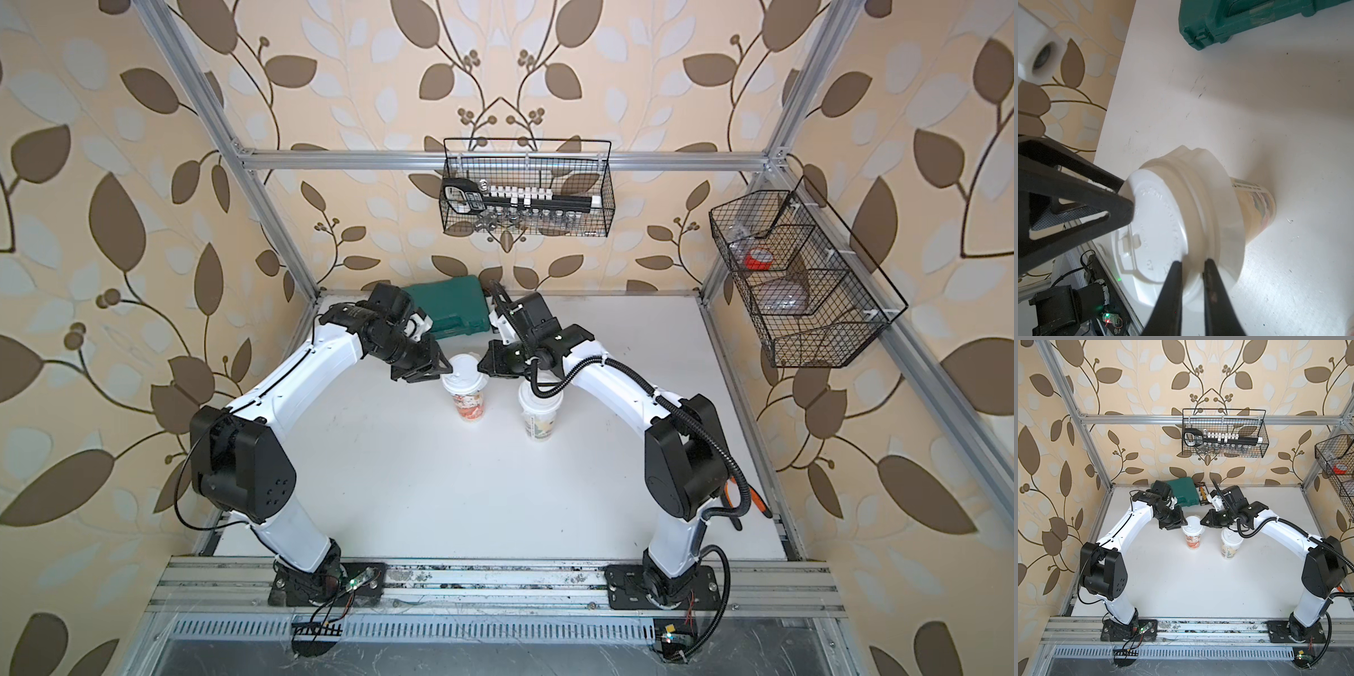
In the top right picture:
> how much distance between gripper fingers and the lid seen at 1157,221
3.2 cm
> Relative to the gripper's current aim, how far over and up or down is the teal case seen at 1251,19?
8.0 cm to the right, then 13.7 cm up
> The teal case seen at 1251,19 is how far from the camera?
25.3 cm
